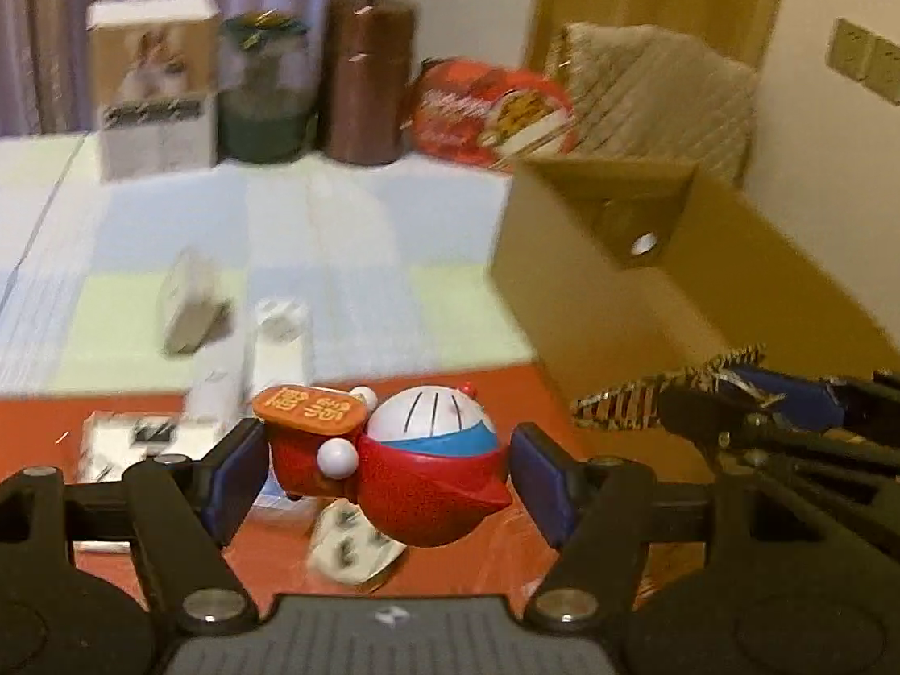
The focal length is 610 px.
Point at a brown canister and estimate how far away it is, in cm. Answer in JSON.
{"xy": [368, 55], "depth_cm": 64.2}
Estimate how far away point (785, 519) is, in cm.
7.3
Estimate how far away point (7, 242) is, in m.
0.508
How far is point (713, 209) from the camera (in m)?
0.523
